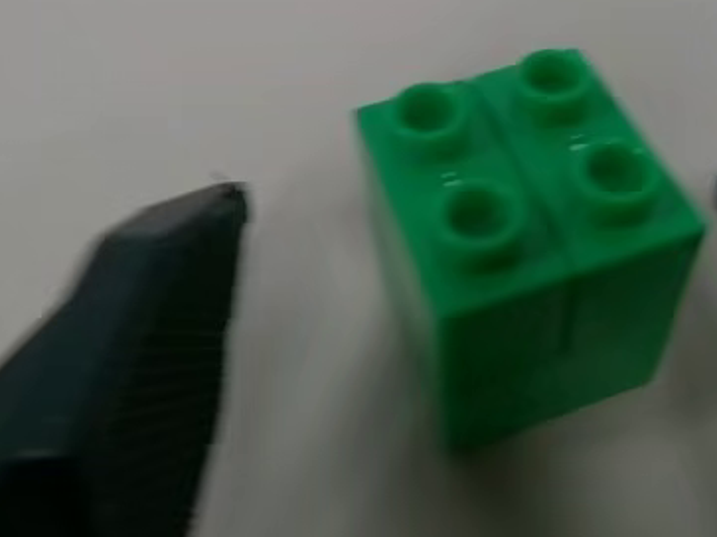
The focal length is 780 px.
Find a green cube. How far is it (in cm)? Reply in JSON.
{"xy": [530, 235], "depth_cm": 8.6}
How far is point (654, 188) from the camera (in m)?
0.086
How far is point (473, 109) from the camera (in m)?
0.099
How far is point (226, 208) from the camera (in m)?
0.095
